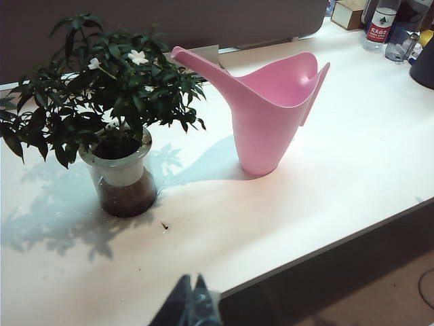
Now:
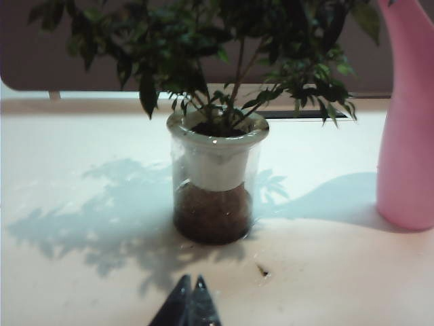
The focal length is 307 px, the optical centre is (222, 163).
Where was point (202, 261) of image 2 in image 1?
[126, 229]
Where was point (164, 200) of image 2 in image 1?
[90, 190]
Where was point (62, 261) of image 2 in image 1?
[31, 251]
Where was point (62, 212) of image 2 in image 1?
[16, 216]
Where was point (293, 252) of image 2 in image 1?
[184, 209]
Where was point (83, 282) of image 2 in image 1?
[51, 261]
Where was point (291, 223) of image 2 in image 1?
[183, 187]
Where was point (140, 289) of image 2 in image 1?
[89, 257]
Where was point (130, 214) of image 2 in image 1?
[68, 206]
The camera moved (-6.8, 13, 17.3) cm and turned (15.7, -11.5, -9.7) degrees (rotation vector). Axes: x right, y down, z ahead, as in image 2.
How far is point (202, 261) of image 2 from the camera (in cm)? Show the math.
Same point in image 1: (126, 229)
Lens distortion: small
Without the rotation = (126, 229) rotated by (-15.7, 11.5, 9.7) degrees = (167, 306)
Shift in y = 306 - 261 = 45 px
Pixels from centre = 306 - 163 = 143 px
Depth = (focal length * move down - pixels from centre * move ahead) / shift = (307 * 13 - 143 * 17.3) / 45 = (3991 - 2473.9) / 45 = 1517.1 / 45 = 33.7 cm
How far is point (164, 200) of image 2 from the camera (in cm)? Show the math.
Same point in image 1: (90, 190)
Lens distortion: small
Without the rotation = (90, 190) rotated by (-15.7, 11.5, 9.7) degrees = (144, 256)
Shift in y = 256 - 200 = 56 px
Pixels from centre = 256 - 163 = 93 px
Depth = (focal length * move down - pixels from centre * move ahead) / shift = (307 * 13 - 93 * 17.3) / 56 = (3991 - 1608.9) / 56 = 2382.1 / 56 = 42.5 cm
